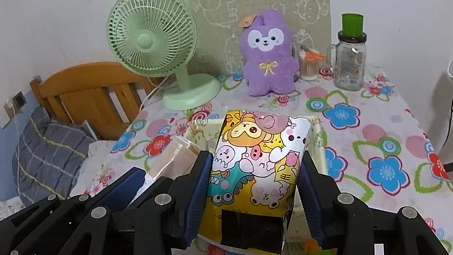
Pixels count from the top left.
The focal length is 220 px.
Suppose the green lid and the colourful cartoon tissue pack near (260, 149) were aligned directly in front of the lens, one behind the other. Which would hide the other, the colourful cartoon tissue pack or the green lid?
the colourful cartoon tissue pack
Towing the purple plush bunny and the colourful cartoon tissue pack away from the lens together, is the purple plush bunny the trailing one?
no
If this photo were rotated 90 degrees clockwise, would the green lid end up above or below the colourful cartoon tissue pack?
below
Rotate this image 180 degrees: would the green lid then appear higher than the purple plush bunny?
no
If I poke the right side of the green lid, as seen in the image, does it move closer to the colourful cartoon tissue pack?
yes
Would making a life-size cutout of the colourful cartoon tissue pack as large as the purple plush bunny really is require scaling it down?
no
